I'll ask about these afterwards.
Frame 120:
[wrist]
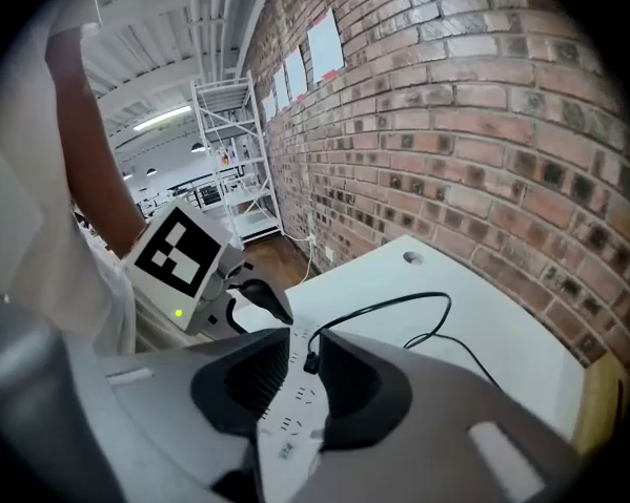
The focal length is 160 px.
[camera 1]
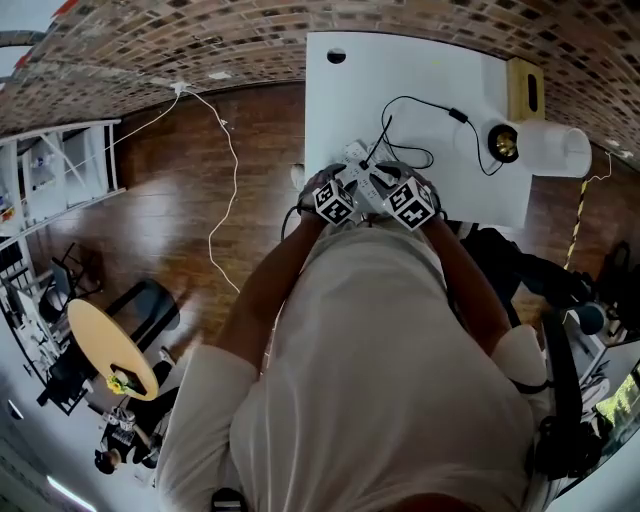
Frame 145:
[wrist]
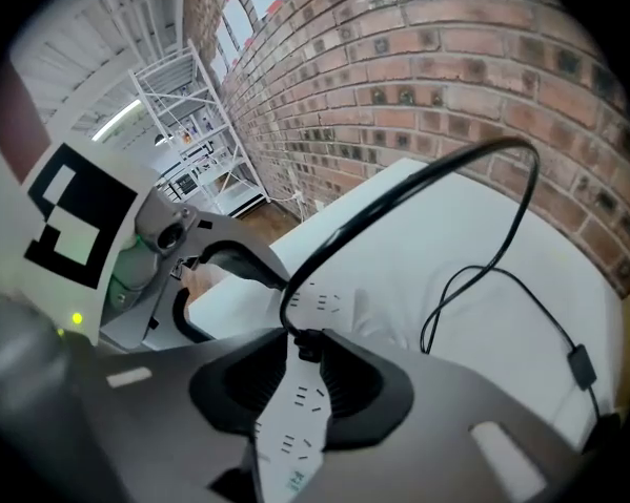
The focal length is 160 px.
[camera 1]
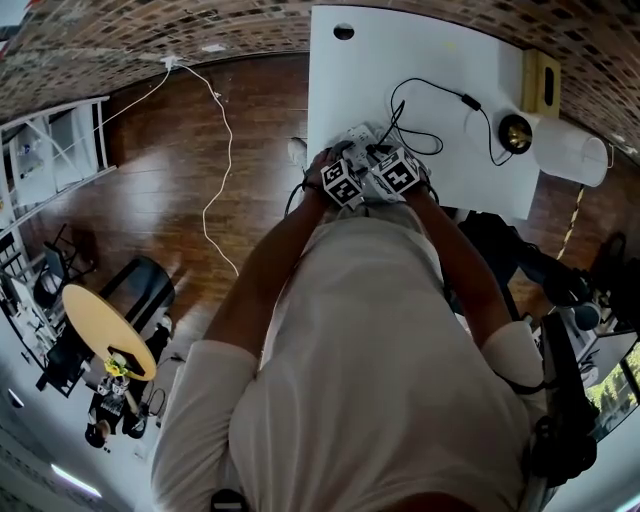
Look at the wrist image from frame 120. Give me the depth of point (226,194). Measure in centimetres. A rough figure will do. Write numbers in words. two hundred nine centimetres
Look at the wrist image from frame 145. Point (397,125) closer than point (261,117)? yes
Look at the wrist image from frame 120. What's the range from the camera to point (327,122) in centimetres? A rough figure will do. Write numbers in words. sixty centimetres
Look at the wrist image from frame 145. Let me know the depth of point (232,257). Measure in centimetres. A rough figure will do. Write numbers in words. thirteen centimetres
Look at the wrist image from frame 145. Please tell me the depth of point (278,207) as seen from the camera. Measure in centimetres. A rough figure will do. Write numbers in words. one hundred eighty-two centimetres
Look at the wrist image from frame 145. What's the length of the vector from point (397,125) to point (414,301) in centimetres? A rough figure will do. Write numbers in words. forty-three centimetres
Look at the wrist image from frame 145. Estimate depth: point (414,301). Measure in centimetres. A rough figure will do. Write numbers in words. sixteen centimetres
